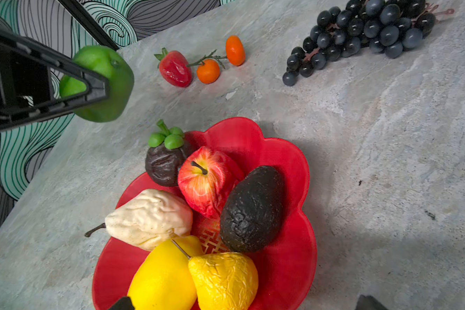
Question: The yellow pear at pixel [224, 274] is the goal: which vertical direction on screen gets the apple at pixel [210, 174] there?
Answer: Down

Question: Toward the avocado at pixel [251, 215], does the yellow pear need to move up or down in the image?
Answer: Up

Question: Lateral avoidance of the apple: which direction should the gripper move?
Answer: Right

